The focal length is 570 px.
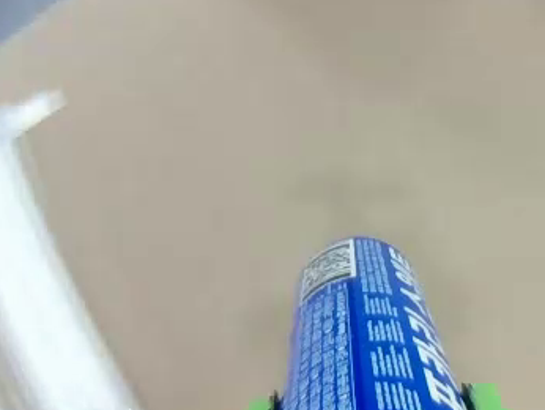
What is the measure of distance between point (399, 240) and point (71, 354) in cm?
26.7

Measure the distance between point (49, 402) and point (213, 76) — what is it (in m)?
0.287

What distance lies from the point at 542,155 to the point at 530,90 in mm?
52

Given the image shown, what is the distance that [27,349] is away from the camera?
16.75 inches

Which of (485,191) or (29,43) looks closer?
(485,191)

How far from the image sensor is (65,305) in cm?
42.4

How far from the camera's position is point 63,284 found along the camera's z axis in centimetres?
42.6

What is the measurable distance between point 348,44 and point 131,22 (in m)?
0.177

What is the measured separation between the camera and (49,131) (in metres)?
0.444

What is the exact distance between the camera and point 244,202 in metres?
0.421

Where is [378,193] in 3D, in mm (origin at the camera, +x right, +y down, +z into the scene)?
(77, -9, 410)

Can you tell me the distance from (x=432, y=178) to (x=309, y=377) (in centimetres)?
29.7

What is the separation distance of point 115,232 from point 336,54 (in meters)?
0.215

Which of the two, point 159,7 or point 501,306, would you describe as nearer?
point 501,306

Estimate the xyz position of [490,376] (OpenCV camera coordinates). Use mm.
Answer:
(161, 127, 388)

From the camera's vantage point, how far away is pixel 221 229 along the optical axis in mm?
421

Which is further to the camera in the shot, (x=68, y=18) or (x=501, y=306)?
(x=68, y=18)

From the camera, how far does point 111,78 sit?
44.3cm

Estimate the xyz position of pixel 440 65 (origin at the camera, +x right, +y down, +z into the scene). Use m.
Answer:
(0.125, -0.109, 0.415)

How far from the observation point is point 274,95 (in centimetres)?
42.6

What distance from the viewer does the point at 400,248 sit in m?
0.405
